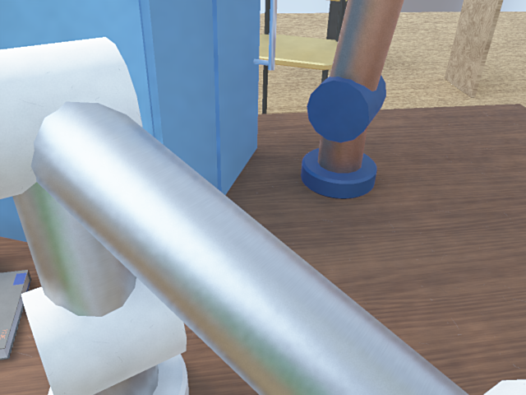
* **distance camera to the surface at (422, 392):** 8.8 inches
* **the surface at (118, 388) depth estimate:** 15.1 inches
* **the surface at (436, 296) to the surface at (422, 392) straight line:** 15.3 inches
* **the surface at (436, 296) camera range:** 23.0 inches
